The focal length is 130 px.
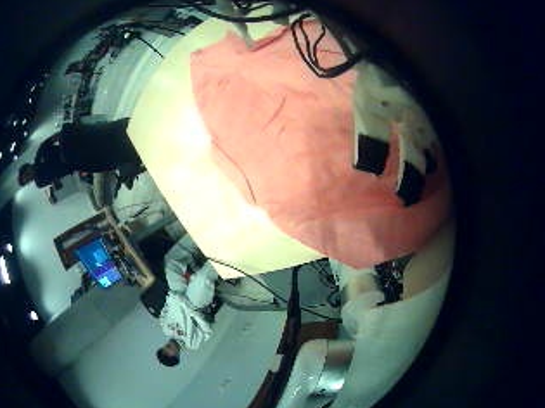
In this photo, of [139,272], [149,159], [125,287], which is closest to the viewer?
[149,159]

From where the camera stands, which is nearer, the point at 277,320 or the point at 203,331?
the point at 203,331

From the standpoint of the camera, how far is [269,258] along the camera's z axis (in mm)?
348

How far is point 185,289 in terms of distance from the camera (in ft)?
2.594

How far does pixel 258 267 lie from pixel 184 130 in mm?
448

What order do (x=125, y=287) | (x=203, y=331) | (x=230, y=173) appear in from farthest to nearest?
(x=125, y=287) → (x=203, y=331) → (x=230, y=173)

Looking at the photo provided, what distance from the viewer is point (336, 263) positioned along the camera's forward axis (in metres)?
0.345

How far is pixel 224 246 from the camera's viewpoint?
36.7 cm

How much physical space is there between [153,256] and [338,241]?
215.7 centimetres

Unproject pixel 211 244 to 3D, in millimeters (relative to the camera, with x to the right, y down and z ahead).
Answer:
(-192, 133, 376)

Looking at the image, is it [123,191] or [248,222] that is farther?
[123,191]

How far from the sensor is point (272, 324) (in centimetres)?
121.3

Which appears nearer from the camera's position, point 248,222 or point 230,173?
point 230,173

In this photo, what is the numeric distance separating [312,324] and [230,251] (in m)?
1.451

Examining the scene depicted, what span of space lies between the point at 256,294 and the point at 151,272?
4.409 feet

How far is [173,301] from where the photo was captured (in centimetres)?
68.6

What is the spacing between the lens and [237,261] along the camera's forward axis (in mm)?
376

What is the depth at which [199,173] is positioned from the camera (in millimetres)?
304

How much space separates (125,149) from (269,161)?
97.1 centimetres

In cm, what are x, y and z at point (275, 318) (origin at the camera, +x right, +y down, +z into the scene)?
(17.0, 140.4, 128.2)

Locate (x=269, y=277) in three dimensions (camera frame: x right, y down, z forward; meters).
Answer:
(0.003, 0.360, 0.592)

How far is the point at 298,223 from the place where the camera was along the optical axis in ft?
0.817

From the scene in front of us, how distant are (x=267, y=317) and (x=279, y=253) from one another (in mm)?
1653
